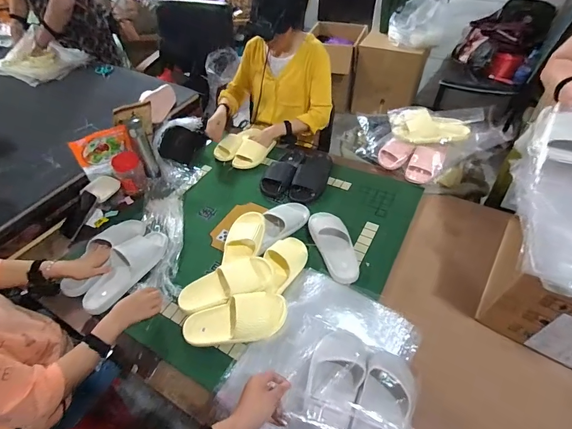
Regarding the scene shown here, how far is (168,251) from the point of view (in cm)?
91.5

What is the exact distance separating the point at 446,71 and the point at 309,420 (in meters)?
2.290

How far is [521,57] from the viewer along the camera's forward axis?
1.867 m

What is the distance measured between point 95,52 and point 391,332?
187.9 centimetres

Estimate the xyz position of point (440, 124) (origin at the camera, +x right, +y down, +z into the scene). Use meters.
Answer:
(0.498, -0.291, 1.068)

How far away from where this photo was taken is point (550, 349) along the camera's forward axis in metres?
0.685

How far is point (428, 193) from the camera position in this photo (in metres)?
1.065

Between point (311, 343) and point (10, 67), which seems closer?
point (311, 343)

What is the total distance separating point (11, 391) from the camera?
0.537 meters

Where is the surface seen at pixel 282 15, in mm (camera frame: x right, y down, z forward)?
(-12, -633, 1050)

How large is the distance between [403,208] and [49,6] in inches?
64.76

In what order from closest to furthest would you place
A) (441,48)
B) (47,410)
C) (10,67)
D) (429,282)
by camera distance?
1. (47,410)
2. (429,282)
3. (10,67)
4. (441,48)

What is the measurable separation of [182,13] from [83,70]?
68.3cm

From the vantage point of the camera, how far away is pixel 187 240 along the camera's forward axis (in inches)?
37.70

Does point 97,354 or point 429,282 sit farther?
point 429,282

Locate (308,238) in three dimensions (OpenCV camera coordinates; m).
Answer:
(0.063, 0.070, 0.948)

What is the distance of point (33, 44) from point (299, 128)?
122.0 cm

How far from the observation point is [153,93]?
1.217 metres

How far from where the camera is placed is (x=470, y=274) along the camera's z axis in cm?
84.7

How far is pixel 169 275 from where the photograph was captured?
87.0cm

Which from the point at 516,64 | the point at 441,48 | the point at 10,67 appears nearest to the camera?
the point at 10,67

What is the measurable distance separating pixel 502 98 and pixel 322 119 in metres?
1.410

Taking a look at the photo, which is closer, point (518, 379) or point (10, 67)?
point (518, 379)
